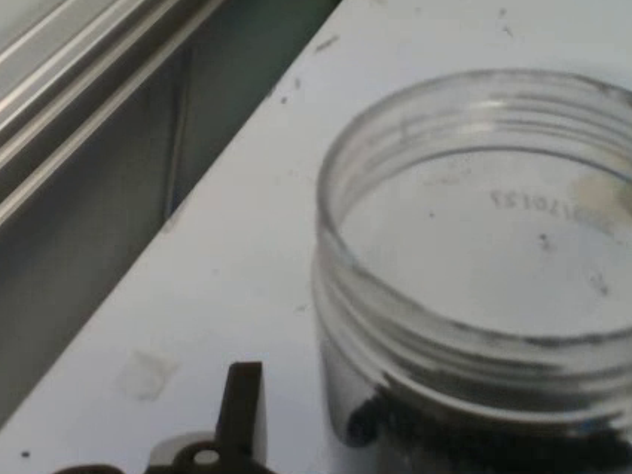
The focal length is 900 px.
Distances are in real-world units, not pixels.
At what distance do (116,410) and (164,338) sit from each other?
3.6 centimetres

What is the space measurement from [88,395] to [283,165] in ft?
0.479

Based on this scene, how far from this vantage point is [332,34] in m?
0.503

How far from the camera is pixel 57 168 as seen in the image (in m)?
0.529

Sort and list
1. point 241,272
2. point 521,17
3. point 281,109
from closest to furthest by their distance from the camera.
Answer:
point 241,272, point 281,109, point 521,17

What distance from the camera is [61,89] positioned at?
1.697 ft

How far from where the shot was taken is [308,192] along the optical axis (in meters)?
0.411

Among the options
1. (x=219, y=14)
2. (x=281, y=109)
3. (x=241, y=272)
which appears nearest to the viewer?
(x=241, y=272)

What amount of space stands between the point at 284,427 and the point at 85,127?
11.57 inches

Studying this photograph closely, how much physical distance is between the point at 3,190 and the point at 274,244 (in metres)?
0.190

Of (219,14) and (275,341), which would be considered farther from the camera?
(219,14)

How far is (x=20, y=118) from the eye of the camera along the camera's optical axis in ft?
1.605

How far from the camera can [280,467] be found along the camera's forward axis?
0.309 metres

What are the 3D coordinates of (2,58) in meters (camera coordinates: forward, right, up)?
(0.523, -0.183, 0.104)

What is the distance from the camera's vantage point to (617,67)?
460 millimetres

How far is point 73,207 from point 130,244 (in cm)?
10.4

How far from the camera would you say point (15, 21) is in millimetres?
571

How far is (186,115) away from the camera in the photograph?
2.622 ft

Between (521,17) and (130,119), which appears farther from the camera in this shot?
(130,119)

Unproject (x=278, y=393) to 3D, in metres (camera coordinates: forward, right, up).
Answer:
(0.332, -0.014, -0.058)

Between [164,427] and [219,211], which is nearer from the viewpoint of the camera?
[164,427]

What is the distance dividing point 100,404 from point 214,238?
0.304 feet

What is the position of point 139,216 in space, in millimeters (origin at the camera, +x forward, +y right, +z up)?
(772, -153, 18)
